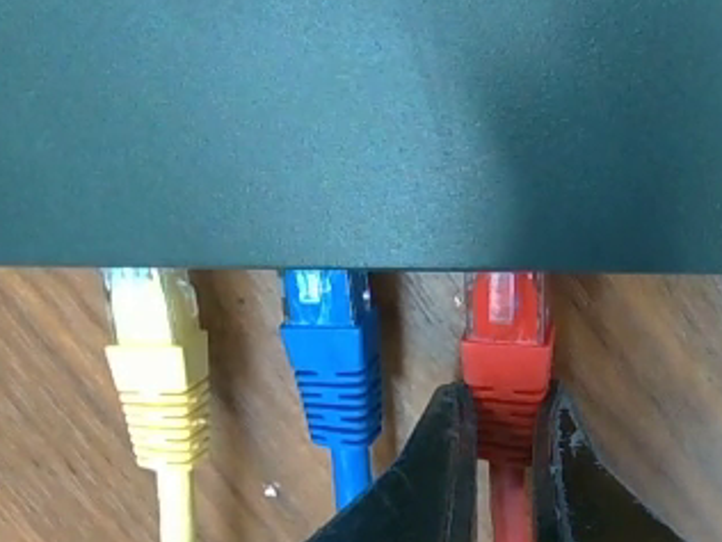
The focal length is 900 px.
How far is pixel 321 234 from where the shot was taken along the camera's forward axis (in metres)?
0.120

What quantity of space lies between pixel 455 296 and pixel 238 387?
0.149ft

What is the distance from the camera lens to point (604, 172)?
0.106 meters

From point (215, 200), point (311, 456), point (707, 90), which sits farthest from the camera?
point (311, 456)

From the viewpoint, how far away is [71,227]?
132mm

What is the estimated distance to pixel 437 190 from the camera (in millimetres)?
113

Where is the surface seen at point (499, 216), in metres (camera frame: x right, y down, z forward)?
(0.017, -0.007, 0.112)

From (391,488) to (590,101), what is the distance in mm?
49

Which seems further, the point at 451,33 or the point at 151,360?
the point at 151,360

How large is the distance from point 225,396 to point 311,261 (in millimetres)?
56

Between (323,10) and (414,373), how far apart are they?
0.069m

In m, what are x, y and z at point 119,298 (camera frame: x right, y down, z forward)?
(-0.037, 0.004, 0.148)

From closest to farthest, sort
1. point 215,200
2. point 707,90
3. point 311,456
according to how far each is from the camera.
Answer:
point 707,90 → point 215,200 → point 311,456

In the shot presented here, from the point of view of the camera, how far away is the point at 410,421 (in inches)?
6.28

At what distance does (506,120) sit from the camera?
4.21 inches

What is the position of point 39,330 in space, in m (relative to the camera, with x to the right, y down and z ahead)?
(-0.058, 0.011, 0.176)

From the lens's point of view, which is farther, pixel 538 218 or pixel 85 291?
pixel 85 291

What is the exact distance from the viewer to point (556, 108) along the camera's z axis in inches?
4.12

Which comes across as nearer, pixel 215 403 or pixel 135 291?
pixel 135 291

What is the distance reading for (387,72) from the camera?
11.0 cm

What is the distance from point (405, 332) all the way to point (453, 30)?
0.062 m

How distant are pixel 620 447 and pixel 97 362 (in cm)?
9.7

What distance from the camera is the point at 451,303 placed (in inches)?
5.86
